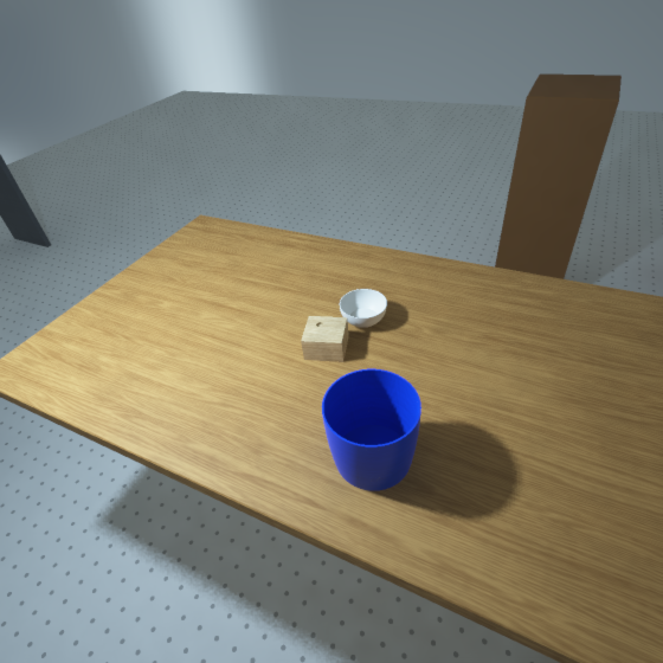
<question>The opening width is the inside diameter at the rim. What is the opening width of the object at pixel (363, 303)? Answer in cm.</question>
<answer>9</answer>
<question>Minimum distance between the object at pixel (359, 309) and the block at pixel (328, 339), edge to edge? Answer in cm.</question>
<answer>1</answer>
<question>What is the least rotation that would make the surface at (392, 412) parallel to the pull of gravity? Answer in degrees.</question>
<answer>6</answer>
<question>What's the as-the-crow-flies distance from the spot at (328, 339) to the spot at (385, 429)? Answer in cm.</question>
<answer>20</answer>
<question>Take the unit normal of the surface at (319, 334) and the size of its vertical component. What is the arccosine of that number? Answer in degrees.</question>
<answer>0</answer>
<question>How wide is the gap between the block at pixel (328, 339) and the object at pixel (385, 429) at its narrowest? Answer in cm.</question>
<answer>14</answer>
